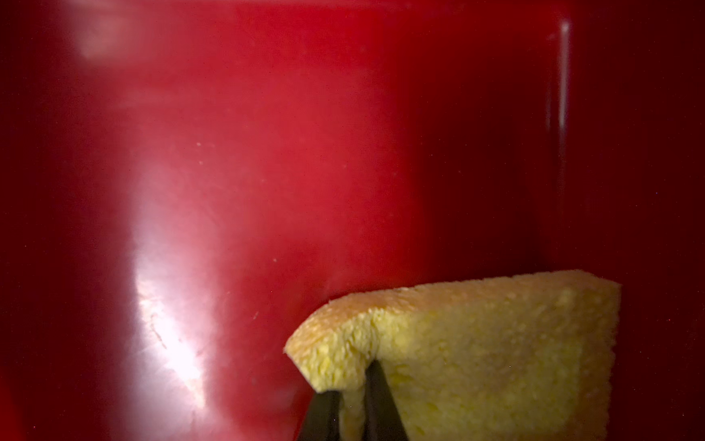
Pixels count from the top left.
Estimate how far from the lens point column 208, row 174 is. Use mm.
approx. 81 millimeters
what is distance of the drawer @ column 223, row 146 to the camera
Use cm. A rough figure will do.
approx. 8 centimeters
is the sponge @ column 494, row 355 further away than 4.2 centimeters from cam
yep
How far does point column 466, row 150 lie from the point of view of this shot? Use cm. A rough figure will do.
approx. 10 centimeters
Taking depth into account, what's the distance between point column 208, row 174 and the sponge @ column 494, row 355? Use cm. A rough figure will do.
approx. 11 centimeters
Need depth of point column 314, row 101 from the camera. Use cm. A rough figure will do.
approx. 8 centimeters
